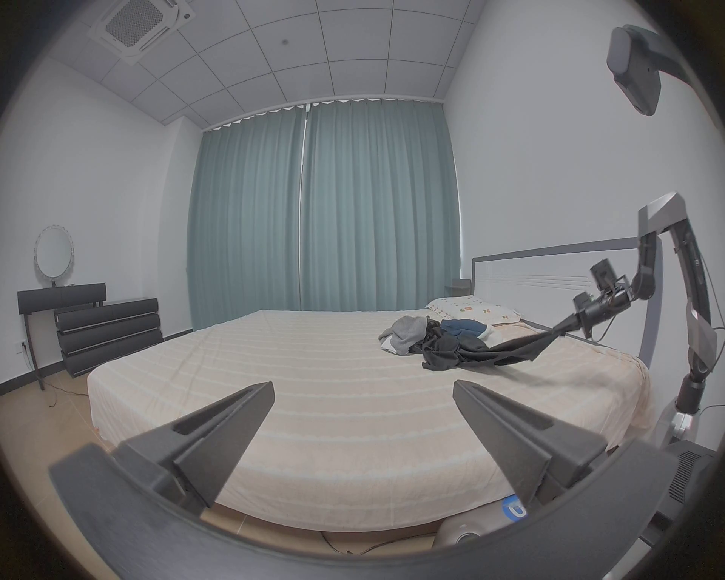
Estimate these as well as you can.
> Identify whichever of point (335, 111) and point (304, 371) lies farther from the camera.
point (335, 111)
> How far back is point (310, 188) relative to point (497, 243), as seen by the camera?
0.61 m
> Point (281, 215) is how far from point (304, 371)?
1.83 m
> Any idea how far point (246, 264) is from point (310, 188)?
1.10 m
> Point (281, 215) — depth?
1.93 m
